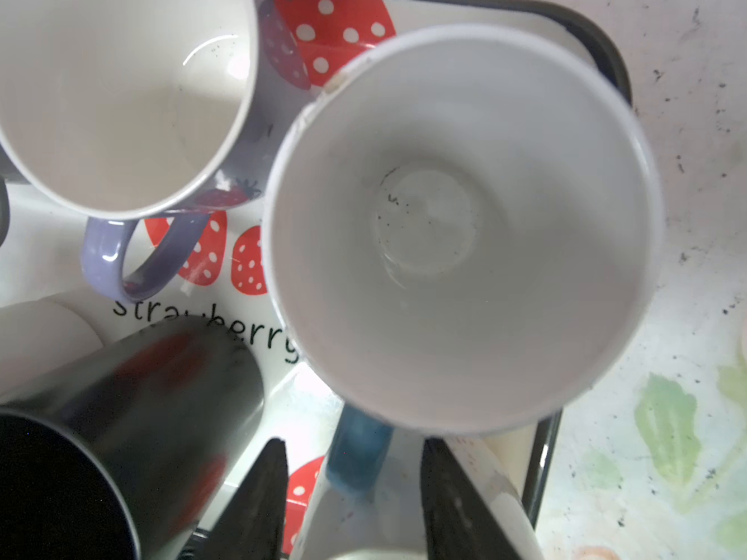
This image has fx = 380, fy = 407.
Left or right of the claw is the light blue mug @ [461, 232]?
My answer: right.
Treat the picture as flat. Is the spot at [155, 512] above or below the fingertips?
The spot at [155, 512] appears below the fingertips in the picture.
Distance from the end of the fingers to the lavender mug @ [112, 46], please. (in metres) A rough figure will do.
The lavender mug @ [112, 46] is 0.16 m away.
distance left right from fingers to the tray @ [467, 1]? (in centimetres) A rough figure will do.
For the tray @ [467, 1]: 5 cm to the right.
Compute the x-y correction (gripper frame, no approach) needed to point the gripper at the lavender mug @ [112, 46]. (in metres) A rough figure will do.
In the gripper's frame, pointing the fingers straight at the lavender mug @ [112, 46] calls for a shift of 0.09 m to the left and 0.09 m up.
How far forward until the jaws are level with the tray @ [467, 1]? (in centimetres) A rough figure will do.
About 12 cm, forward only.
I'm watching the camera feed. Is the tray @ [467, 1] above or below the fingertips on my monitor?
In the image, the tray @ [467, 1] is above the fingertips.
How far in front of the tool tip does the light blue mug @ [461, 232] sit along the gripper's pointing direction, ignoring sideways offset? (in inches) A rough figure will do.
Roughly 4 in.
